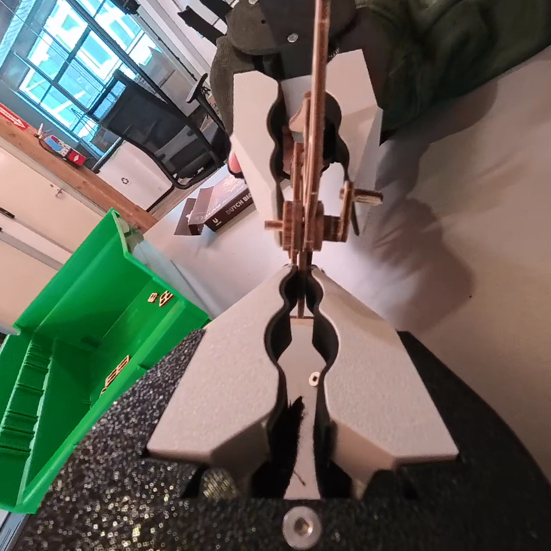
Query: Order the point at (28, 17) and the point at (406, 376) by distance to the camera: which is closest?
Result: The point at (406, 376).
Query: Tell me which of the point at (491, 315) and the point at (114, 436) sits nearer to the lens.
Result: The point at (114, 436).
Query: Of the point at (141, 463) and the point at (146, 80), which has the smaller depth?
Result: The point at (141, 463).
